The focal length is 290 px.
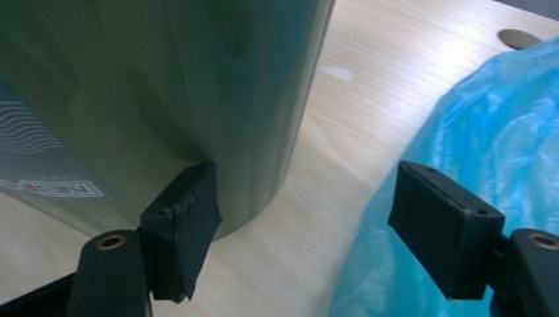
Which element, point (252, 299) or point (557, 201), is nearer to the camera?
point (252, 299)

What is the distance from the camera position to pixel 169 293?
2.63 inches

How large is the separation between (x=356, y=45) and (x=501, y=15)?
8.47 inches

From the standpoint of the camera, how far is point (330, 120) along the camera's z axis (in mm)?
234

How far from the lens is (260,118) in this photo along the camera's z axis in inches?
4.35

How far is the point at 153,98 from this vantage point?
8.2cm

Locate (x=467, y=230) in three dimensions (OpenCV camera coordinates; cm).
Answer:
(4.7, 1.8, 7.1)

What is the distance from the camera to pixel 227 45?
7.7 centimetres

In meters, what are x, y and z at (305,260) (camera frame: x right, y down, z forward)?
(0.015, 0.060, 0.167)

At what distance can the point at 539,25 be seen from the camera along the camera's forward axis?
0.35 m

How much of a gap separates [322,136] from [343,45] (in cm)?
13.0

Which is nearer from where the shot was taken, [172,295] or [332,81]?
[172,295]

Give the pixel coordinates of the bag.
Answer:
(488, 139)

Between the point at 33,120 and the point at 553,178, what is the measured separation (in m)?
0.27

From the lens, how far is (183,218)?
67 mm

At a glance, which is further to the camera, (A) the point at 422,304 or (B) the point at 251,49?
(A) the point at 422,304

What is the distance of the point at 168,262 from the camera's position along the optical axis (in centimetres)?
6.4

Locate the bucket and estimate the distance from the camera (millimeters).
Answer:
(165,79), 78 millimeters
